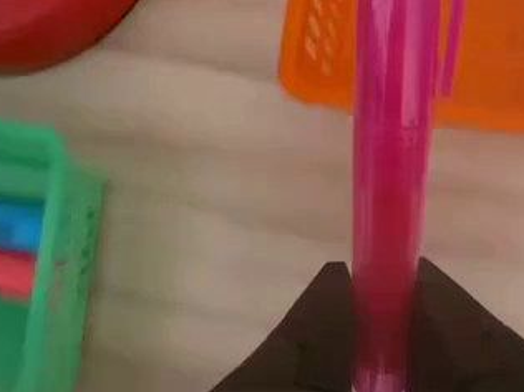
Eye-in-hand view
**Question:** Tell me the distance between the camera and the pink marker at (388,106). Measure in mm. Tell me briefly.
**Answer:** Maybe 79 millimeters.

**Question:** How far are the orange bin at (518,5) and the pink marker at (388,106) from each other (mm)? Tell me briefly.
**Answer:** Approximately 150 millimeters.

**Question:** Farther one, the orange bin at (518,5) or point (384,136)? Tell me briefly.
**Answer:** Probably the orange bin at (518,5).

